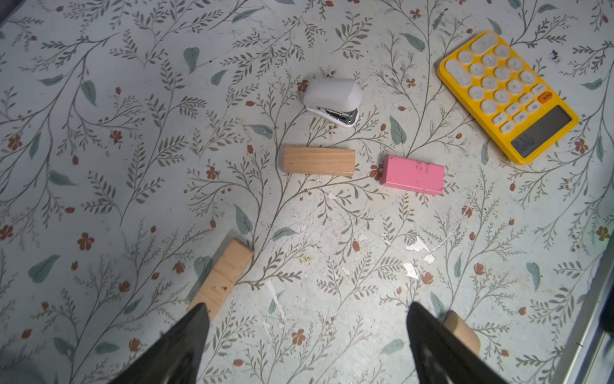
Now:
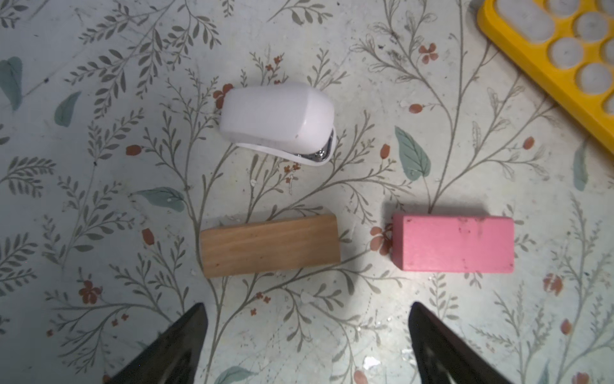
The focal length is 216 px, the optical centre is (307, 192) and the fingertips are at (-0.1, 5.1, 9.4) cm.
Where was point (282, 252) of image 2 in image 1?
[325, 163]
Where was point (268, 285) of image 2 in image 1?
[311, 186]
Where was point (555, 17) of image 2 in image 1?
[472, 76]
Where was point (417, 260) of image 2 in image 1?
[393, 178]
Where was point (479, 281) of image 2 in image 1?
[427, 203]
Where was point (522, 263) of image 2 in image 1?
[451, 197]
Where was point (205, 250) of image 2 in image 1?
[285, 155]
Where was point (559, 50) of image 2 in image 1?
[473, 91]
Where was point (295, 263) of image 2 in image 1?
[330, 170]
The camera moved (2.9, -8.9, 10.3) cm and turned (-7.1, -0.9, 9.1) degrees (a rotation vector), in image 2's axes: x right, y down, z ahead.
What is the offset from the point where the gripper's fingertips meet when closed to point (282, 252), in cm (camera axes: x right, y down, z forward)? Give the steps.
In image 1: (325, 163)
Lens distortion: small, but non-square pixels can throw off triangulation
Estimated depth ≈ 11.8 cm
Right of the camera ≈ -1.3 cm
Down from the camera ≈ 3.1 cm
Offset = (right, down, depth) − fingertips = (-1.3, 3.1, 11.8) − (-0.1, 5.1, 9.4) = (-1.2, -2.0, 2.4) cm
Between the fingers? no
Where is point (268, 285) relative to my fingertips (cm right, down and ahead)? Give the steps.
In image 1: (311, 186)
Lens distortion: small
Corrected for the turn = (311, 186) rotated by (7.1, 0.9, -9.1) degrees = (311, 158)
Disparity in y = 158 − 285 = -127 px
Pixels from centre = 158 − 192 = -34 px
Depth = (focal length × move down − pixels from centre × move ahead) / disparity = (216 × (-8.9) − (-34) × 10.3) / (-127) = (-1922.4 − (-350.2)) / (-127) = -1572.2 / (-127) = 12.4 cm
Right of the camera ≈ -2.3 cm
Down from the camera ≈ 5.0 cm
Offset = (right, down, depth) − fingertips = (-2.3, 5.0, 12.4) − (-0.1, 5.1, 9.4) = (-2.2, -0.1, 3.0) cm
Between the fingers? no
